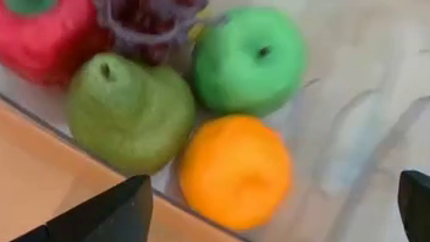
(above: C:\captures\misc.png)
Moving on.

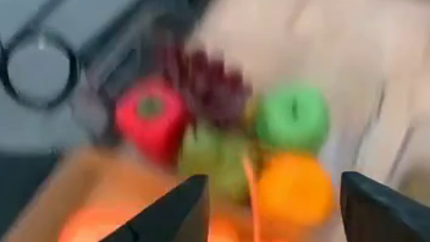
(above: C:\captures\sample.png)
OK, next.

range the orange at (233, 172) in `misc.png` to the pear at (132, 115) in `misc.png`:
6.4 centimeters
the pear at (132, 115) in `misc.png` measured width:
7.1 centimeters
